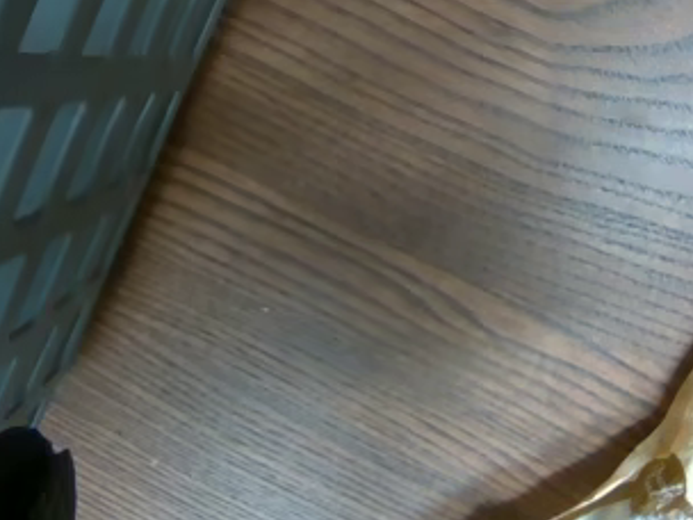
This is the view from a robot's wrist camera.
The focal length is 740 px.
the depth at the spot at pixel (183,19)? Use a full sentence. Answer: The image puts the spot at pixel (183,19) at a depth of 19.2 centimeters.
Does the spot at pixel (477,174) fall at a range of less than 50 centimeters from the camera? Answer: yes
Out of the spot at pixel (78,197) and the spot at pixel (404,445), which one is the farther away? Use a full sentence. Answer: Between the spot at pixel (78,197) and the spot at pixel (404,445), the one lying at greater depth is the spot at pixel (404,445).
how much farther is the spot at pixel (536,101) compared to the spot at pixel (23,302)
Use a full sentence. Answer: Compared with the spot at pixel (23,302), the spot at pixel (536,101) is farther from the lens by 6.7 centimeters.
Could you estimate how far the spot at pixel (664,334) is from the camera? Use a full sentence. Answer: From the lens, the spot at pixel (664,334) is about 26.1 centimeters away.
